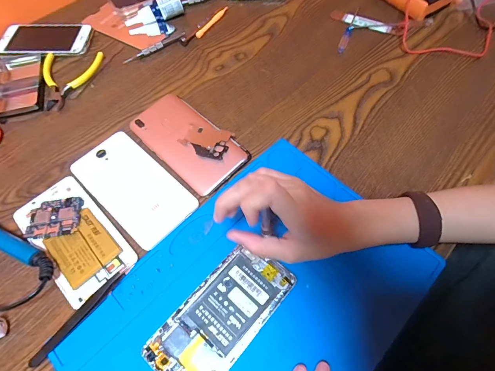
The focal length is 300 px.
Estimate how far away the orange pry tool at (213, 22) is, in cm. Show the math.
Edges: (195, 37), (227, 7)
True size parallel to the image plane ≈ 7.2 cm
Size in pixels = sqrt((227 - 195)^2 + (37 - 7)^2) = 44 px
Distance from the camera = focal length * true size / size in pixels = 300 * 7.2 / 44 = 49.1 cm
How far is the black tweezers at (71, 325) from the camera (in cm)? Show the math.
Edges: (123, 271), (29, 367)
True size parallel to the image plane ≈ 12.8 cm
Size in pixels = sqrt((123 - 29)^2 + (367 - 271)^2) = 134 px
Distance from the camera = focal length * true size / size in pixels = 300 * 12.8 / 134 = 28.7 cm
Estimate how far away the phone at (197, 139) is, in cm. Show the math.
Edges: (151, 105), (229, 177)
True size parallel to the image plane ≈ 13.3 cm
Size in pixels = sqrt((229 - 151)^2 + (177 - 105)^2) = 106 px
Distance from the camera = focal length * true size / size in pixels = 300 * 13.3 / 106 = 37.6 cm
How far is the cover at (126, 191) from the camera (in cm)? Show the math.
Edges: (97, 146), (174, 228)
True size parallel to the image plane ≈ 13.1 cm
Size in pixels = sqrt((174 - 97)^2 + (228 - 146)^2) = 112 px
Distance from the camera = focal length * true size / size in pixels = 300 * 13.1 / 112 = 35.1 cm
